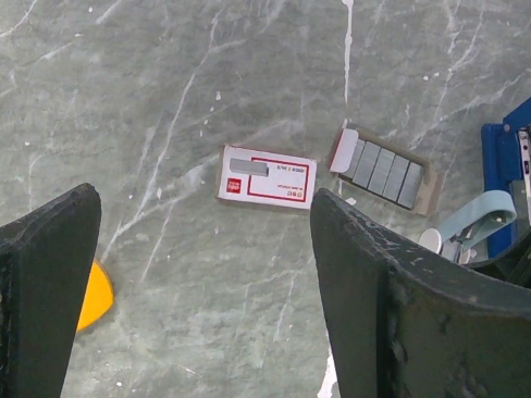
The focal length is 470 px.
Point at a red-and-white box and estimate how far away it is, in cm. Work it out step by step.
Position in the image: (267, 177)
Edge pixels: (221, 172), (314, 183)
Size in the image = √((314 − 221)² + (183 − 172)²) = 94 px
True size ≈ 6.8 cm
Distance = focal length × true size ÷ size in the image = 470 × 6.8 ÷ 94 = 34.0 cm
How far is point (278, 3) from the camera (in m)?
0.366
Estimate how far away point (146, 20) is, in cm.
34.5
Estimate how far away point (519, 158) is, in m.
0.359
